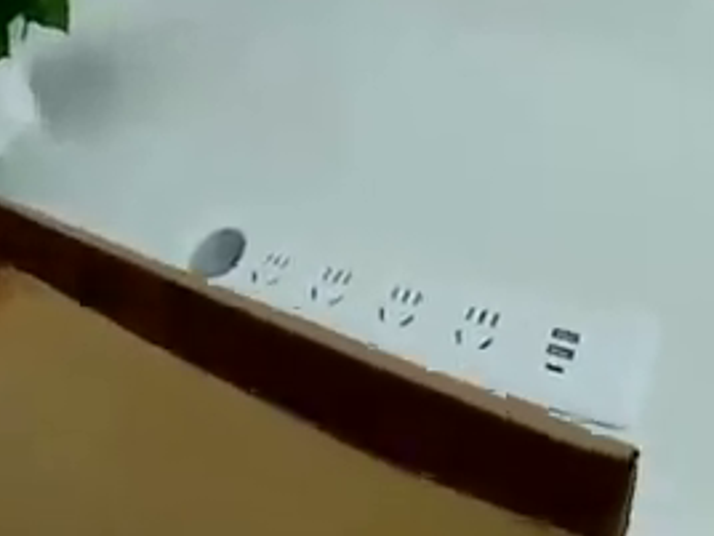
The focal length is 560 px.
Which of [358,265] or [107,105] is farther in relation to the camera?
[107,105]

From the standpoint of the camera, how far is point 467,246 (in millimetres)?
304

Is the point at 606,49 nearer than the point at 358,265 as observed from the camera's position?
No

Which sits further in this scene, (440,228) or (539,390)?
(440,228)

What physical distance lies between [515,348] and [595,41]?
339 mm

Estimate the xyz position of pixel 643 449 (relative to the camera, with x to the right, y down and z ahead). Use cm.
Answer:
(12.1, 7.7, 20.9)

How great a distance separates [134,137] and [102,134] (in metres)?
0.051

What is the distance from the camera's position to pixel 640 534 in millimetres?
186

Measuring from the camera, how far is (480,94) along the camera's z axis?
1.327ft

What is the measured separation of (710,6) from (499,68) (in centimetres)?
31.6

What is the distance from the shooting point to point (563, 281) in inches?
10.88

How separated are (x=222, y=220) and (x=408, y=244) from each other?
0.419 feet

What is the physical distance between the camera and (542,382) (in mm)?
241

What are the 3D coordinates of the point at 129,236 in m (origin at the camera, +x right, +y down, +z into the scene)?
(-0.162, -0.027, 0.372)

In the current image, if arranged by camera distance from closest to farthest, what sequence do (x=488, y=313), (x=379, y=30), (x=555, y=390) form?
1. (x=555, y=390)
2. (x=488, y=313)
3. (x=379, y=30)

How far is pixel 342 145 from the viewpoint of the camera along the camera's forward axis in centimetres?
38.6

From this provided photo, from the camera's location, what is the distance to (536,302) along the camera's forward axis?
271mm

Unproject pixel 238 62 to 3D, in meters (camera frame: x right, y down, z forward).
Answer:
(-0.125, -0.196, 0.514)

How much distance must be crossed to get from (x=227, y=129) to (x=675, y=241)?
0.334 meters

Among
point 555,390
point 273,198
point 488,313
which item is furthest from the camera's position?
point 273,198

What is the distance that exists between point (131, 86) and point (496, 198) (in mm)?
421

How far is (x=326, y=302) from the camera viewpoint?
29.7 centimetres

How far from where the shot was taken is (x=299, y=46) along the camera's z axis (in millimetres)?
512
